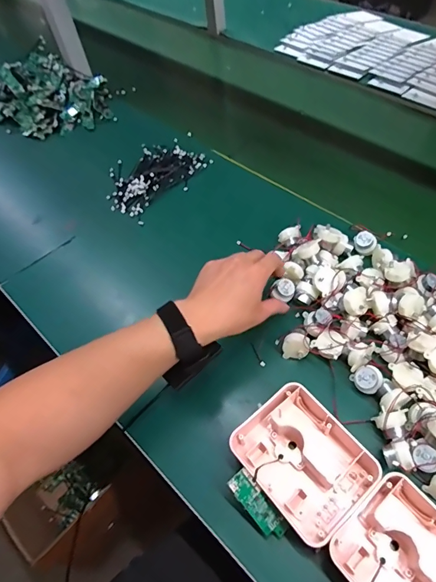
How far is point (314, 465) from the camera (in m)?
0.37
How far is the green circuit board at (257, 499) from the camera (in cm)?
36.6
